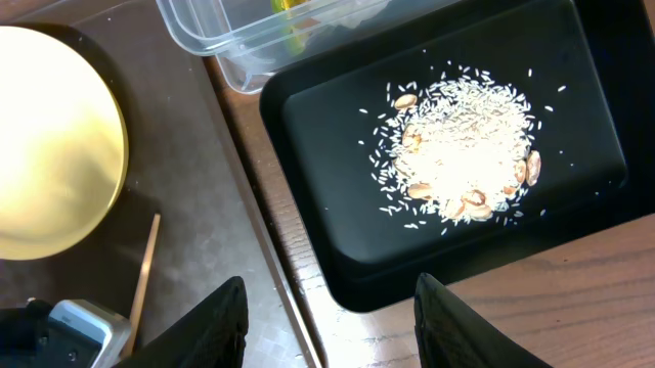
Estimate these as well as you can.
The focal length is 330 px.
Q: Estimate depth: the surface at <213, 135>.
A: approximately 277 millimetres
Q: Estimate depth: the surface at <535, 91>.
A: approximately 266 millimetres
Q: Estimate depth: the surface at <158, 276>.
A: approximately 288 millimetres
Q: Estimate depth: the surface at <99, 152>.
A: approximately 278 millimetres
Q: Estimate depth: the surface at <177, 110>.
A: approximately 277 millimetres
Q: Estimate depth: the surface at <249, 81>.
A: approximately 272 millimetres
